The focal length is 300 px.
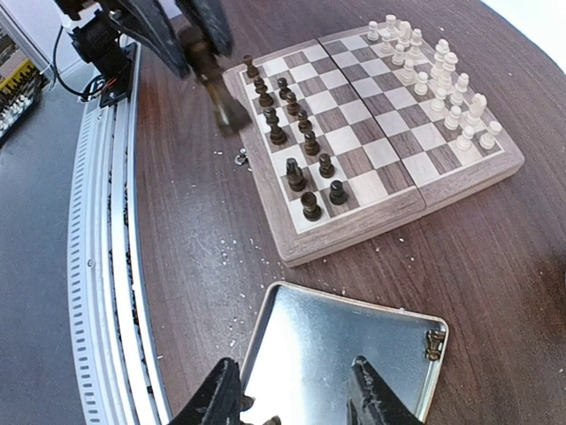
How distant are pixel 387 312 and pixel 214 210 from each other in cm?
20.8

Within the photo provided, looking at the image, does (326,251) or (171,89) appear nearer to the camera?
(326,251)

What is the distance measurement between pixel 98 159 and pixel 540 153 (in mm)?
624

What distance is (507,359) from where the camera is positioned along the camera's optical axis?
0.673 ft

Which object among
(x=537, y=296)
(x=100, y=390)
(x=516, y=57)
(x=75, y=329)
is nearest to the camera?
(x=537, y=296)

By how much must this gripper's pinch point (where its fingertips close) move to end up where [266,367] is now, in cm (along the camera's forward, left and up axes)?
(15.6, 2.0, -8.8)

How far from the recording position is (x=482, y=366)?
0.210 meters

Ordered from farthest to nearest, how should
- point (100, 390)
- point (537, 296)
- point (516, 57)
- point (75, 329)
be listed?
1. point (516, 57)
2. point (75, 329)
3. point (100, 390)
4. point (537, 296)

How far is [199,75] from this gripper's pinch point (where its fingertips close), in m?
0.119

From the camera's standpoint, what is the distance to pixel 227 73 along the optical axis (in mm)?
387

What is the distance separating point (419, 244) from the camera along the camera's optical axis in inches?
10.60

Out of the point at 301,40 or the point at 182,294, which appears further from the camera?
the point at 301,40

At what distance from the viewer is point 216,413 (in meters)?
0.067

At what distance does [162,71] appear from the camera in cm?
46.9

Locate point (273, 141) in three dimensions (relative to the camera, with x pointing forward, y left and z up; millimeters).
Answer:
(314, 14, 73)

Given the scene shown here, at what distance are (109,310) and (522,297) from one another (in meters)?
0.448

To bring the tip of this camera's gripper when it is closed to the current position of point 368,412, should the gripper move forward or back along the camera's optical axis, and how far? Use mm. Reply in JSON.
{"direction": "back", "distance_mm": 24}

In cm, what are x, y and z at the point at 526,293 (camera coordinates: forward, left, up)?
(22.5, -23.8, -8.2)

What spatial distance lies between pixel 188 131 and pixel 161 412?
346 millimetres

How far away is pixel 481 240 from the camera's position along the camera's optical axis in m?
0.257

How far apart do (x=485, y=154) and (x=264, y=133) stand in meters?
0.243

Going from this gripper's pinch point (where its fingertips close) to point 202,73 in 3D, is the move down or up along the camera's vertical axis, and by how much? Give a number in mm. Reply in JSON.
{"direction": "up", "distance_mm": 112}

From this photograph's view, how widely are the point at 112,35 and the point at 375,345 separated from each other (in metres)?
0.606

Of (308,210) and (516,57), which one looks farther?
(516,57)

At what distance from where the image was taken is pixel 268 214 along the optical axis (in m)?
0.285

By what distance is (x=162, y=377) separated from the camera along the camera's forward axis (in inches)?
10.18

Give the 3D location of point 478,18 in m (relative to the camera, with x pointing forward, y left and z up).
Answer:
(0.400, -0.354, 0.356)
